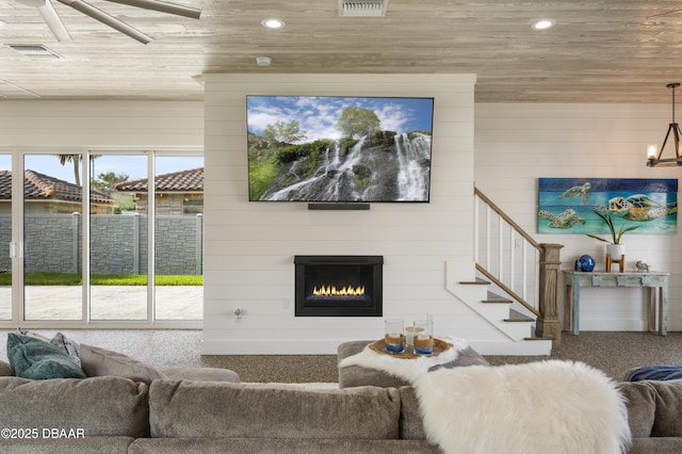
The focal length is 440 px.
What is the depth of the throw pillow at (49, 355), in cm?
164.5
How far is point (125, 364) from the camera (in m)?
1.70
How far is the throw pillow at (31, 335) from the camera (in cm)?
190.1
